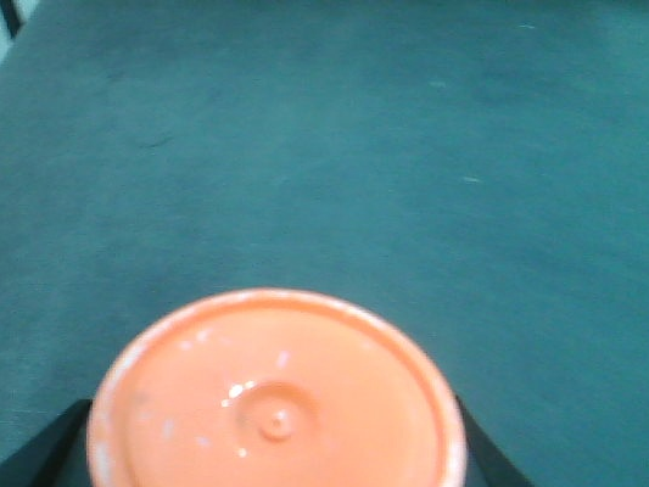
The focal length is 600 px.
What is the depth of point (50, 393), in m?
0.36
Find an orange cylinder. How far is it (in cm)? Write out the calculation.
Location: (275, 437)
Edge pixels: (88, 436), (463, 436)
Size in the image = 463 - 88 = 375 px
True size ≈ 5.1 cm
Distance = focal length · true size / size in the image = 600 · 5.1 / 375 = 8.2 cm
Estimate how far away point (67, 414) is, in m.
0.11
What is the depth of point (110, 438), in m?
0.08
